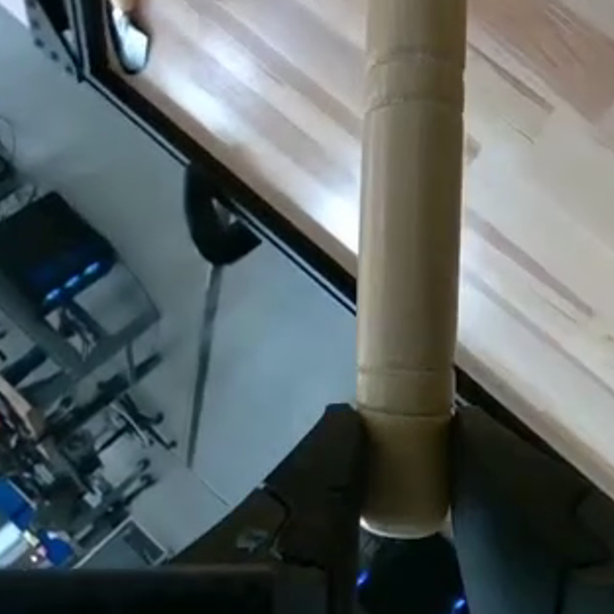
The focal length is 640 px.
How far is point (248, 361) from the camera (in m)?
3.129
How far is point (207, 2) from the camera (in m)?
0.431
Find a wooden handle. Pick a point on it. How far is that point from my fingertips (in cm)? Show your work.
Where the fingertips would meet: pixel (418, 441), depth: about 11.0 cm
Wooden handle: pixel (416, 32), depth: about 9.8 cm
Forward = object depth - fingertip depth = 9.8 - 11.0 = -1.2 cm
Right of the fingertips: about -0.1 cm
Down from the fingertips: about -6.5 cm
Distance = sqrt(forward^2 + right^2 + down^2) = sqrt((-1.2)^2 + (-0.1)^2 + (-6.5)^2) = 6.6 cm
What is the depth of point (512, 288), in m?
0.416
